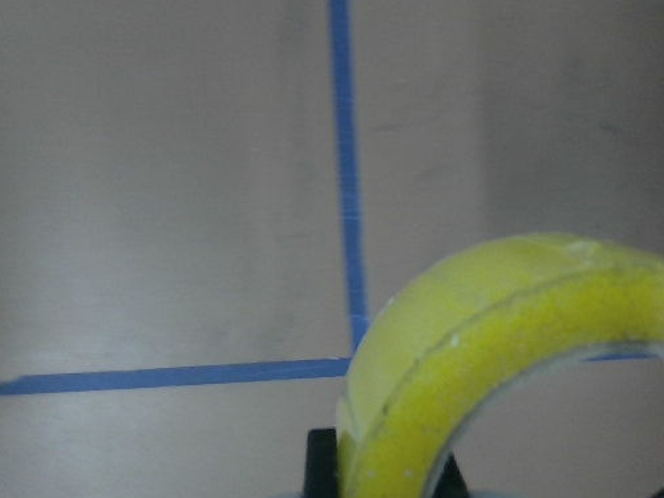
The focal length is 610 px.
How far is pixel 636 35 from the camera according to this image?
0.965 feet

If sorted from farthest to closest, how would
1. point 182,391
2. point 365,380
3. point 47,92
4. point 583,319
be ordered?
1. point 182,391
2. point 47,92
3. point 365,380
4. point 583,319

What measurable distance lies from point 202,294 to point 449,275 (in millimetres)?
183

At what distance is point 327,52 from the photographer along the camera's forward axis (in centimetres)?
29.1

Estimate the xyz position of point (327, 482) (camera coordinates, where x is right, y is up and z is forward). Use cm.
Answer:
(-0.1, -4.9, 13.0)

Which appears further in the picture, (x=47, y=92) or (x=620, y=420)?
(x=620, y=420)

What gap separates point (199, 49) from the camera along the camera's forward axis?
0.29 m

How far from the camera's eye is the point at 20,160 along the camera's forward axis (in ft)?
0.96

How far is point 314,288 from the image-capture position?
1.018 feet

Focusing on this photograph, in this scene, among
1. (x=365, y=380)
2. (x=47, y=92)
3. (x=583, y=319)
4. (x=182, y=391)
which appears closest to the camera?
(x=583, y=319)

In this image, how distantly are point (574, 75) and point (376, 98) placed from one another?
0.10 m

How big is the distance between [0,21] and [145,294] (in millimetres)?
144

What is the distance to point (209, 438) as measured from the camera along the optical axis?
32.2 cm

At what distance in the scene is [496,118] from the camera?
0.30 meters

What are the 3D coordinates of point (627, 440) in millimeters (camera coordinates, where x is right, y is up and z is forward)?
(159, -103, 331)

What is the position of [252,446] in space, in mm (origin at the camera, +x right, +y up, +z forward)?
(-41, -104, 324)

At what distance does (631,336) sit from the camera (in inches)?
4.77

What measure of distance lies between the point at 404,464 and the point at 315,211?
0.19m

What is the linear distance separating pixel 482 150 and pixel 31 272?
0.757ft

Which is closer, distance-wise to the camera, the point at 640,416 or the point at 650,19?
the point at 650,19

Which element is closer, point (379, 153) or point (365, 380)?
point (365, 380)

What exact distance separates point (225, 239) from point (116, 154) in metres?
0.07

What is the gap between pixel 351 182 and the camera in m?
0.30
